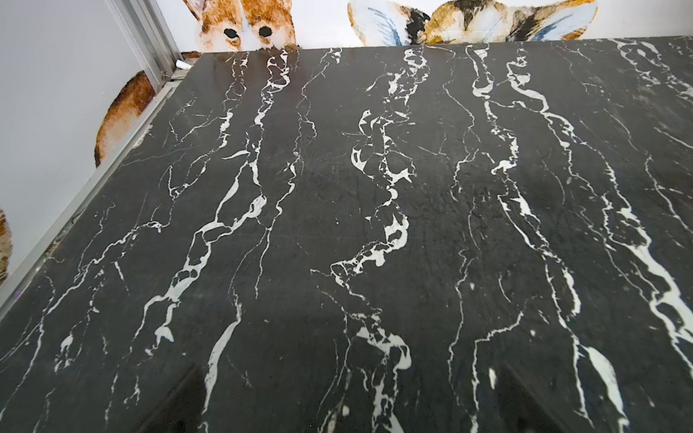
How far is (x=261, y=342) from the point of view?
16.8 cm

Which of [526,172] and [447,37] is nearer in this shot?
[526,172]

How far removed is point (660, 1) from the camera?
32.5 centimetres

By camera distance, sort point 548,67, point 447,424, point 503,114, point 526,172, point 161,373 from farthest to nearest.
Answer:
point 548,67, point 503,114, point 526,172, point 161,373, point 447,424

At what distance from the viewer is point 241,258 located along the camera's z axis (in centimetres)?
20.1

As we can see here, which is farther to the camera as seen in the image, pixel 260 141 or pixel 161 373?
pixel 260 141

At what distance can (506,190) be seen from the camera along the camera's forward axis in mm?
216

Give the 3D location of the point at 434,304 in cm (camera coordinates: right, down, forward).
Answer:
(5.0, 4.7, 17.2)

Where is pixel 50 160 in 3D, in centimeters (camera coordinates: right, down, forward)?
(-28.4, -5.0, 29.5)

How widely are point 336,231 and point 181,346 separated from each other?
10.8 centimetres

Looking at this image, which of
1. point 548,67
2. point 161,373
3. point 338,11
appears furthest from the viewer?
point 338,11

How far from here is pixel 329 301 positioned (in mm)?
179

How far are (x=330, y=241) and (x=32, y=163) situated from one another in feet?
0.967

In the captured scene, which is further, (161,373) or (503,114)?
(503,114)

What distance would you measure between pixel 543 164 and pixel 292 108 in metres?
0.226

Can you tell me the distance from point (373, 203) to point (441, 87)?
0.158 meters

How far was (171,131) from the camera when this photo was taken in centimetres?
29.3

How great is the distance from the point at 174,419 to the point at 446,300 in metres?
0.136

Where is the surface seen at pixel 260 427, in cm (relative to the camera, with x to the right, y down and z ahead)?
(-4.0, 9.3, 14.5)

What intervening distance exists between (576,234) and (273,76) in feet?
1.036

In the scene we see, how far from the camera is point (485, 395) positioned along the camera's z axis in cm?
14.4

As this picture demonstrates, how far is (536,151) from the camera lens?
0.237 m

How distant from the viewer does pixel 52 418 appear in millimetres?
156
